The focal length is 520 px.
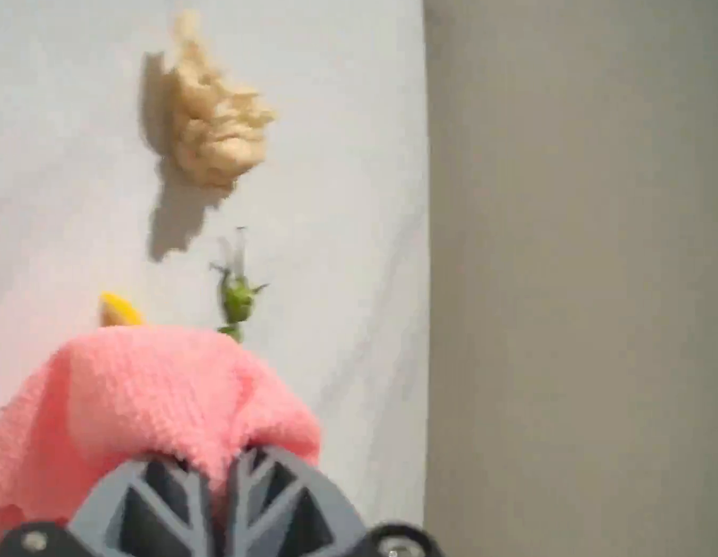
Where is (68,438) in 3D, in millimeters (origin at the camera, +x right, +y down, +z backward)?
(-62, 36, -101)

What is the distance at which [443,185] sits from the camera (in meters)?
0.941

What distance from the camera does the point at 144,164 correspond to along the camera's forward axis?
0.606 ft

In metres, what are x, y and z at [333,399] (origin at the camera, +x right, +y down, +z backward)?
(-0.016, 0.091, -0.396)

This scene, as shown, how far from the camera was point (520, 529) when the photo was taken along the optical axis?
0.904 meters

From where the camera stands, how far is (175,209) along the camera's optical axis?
0.203 m

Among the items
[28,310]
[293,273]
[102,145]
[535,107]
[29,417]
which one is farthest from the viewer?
[535,107]

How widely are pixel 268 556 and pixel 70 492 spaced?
0.057 meters

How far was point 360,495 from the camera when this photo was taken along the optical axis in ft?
1.535

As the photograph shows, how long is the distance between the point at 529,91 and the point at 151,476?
37.00 inches

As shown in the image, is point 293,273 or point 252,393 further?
point 293,273

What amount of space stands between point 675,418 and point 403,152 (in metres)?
0.608

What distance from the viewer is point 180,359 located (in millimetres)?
109

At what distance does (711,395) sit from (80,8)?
0.963 metres

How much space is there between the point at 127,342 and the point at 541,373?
0.875 meters

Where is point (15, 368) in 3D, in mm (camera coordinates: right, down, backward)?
(-95, 25, -127)

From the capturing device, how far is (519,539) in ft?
2.967

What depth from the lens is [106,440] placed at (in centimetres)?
9.5

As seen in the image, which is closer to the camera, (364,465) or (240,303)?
(240,303)

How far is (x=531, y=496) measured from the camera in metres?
0.901

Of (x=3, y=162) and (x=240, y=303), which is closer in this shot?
(x=3, y=162)

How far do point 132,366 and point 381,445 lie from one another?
1.520ft

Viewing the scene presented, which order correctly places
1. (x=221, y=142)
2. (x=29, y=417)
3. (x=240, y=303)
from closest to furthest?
(x=29, y=417) < (x=221, y=142) < (x=240, y=303)
